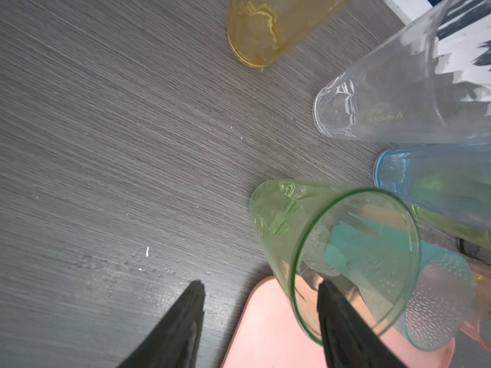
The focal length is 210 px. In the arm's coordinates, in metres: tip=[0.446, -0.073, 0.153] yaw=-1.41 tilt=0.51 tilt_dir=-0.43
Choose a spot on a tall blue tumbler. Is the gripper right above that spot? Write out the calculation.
Tall blue tumbler: pixel (480, 183)
Spot straight below the gripper: (219, 219)
Gap right in the image: about 0.192 m
Gap up in the image: about 0.041 m
Image right, in the arm's axes = (cos(yaw), sin(yaw)) = (cos(-1.41), sin(-1.41)) = (0.160, -0.987)
Image up, in the arm's axes = (-sin(yaw), cos(yaw)) = (0.987, 0.160)
Move = gap right * image right + gap up * image up = 0.192 * (0.160, -0.987) + 0.041 * (0.987, 0.160) = (0.071, -0.183) m
Target = tip + move = (0.446, -0.073) + (0.071, -0.183) = (0.517, -0.256) m
Distance to move = sqrt(0.071^2 + (-0.183)^2) = 0.196 m
Lined up (within 0.02 m)? 0.196 >= 0.02, so no
